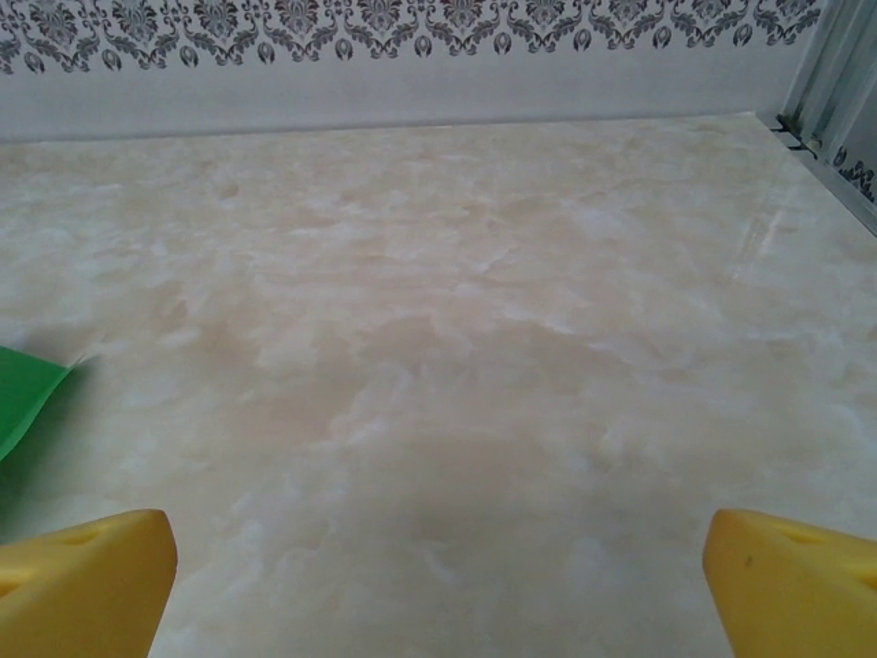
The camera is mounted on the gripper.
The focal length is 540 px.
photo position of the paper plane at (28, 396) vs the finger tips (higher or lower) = higher
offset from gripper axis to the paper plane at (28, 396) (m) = 0.170 to the left, then 0.046 down
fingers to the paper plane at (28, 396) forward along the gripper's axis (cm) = 11.9
